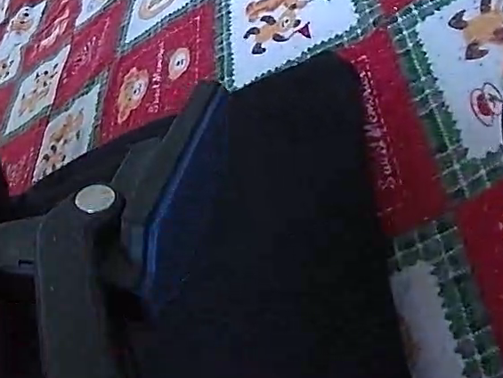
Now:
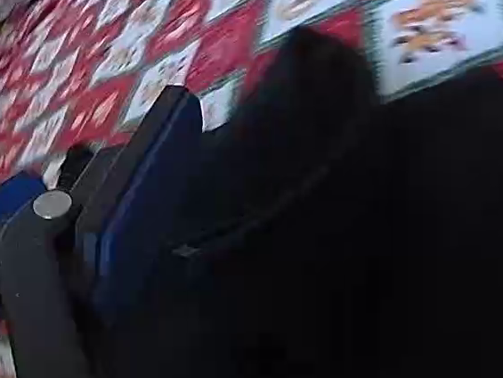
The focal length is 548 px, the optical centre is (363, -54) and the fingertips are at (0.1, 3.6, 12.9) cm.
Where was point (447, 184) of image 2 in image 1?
[293, 175]
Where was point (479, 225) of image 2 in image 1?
[328, 216]
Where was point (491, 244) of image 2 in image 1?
[342, 234]
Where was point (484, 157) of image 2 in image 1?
[335, 145]
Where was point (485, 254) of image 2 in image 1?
[336, 244]
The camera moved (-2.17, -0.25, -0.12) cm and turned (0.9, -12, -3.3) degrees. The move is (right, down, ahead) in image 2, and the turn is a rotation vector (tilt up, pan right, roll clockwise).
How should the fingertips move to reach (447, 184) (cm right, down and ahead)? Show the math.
Same point in image 1: (293, 175)
Lens distortion: too large to triangulate
Depth by eye: about 18.3 cm
Right of the camera: about 3.0 cm
Down from the camera: about 8.6 cm
Offset = (right, down, depth) - fingertips = (3.0, 8.6, 18.3) - (0.1, 3.6, 12.9) = (2.9, 5.0, 5.4) cm
Between the fingers? no
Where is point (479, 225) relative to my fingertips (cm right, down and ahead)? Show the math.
Same point in image 1: (328, 216)
Lens distortion: too large to triangulate
Depth by eye: about 16.4 cm
Right of the camera: about 3.9 cm
Down from the camera: about 9.4 cm
Offset = (right, down, depth) - fingertips = (3.9, 9.4, 16.4) - (0.1, 3.6, 12.9) = (3.8, 5.8, 3.5) cm
Between the fingers? no
